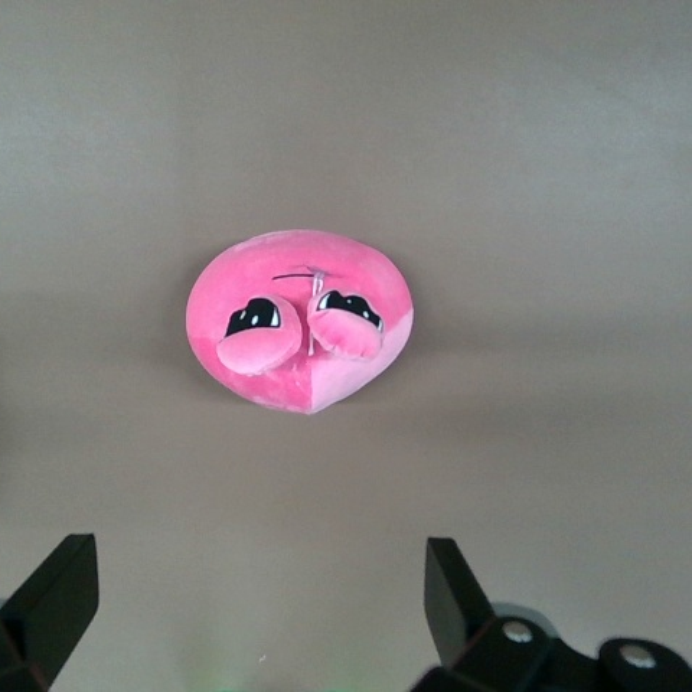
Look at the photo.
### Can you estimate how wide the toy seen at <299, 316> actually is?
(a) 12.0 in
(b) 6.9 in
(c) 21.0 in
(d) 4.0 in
(b) 6.9 in

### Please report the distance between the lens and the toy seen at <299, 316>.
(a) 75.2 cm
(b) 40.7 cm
(b) 40.7 cm

